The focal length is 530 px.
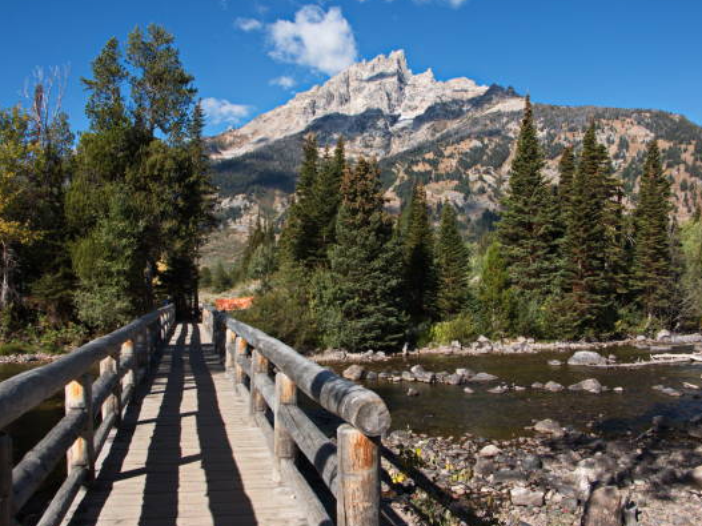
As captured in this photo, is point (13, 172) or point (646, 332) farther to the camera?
point (646, 332)

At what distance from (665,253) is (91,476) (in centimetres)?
4020

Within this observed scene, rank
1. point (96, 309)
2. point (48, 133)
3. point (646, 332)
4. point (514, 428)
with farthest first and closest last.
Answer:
point (646, 332)
point (48, 133)
point (96, 309)
point (514, 428)

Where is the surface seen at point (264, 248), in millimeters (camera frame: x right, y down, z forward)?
(-10179, -1721, 61753)

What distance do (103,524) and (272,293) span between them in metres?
27.5

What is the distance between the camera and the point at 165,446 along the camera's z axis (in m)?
5.58

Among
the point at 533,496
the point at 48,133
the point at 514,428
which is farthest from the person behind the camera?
the point at 48,133

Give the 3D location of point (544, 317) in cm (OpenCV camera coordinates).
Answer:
(1245, 352, 3425)

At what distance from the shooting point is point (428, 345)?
1265 inches

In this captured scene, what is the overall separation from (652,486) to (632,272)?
31379mm

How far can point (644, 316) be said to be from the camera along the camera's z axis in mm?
36961

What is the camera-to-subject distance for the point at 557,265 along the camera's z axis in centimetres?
3665

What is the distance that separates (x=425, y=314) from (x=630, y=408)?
831 inches

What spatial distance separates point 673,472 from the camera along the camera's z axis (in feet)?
34.1

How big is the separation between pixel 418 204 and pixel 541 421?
95.8 ft

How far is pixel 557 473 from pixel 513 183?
32.6m

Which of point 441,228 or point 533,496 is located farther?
point 441,228

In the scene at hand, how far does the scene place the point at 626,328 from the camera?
3523cm

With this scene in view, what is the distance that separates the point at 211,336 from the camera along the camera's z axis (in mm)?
19128

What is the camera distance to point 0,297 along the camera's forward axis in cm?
2571

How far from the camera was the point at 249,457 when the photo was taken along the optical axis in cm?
526

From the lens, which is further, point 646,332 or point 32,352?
point 646,332

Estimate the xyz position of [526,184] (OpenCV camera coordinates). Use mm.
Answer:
(13179, -5894, 39782)
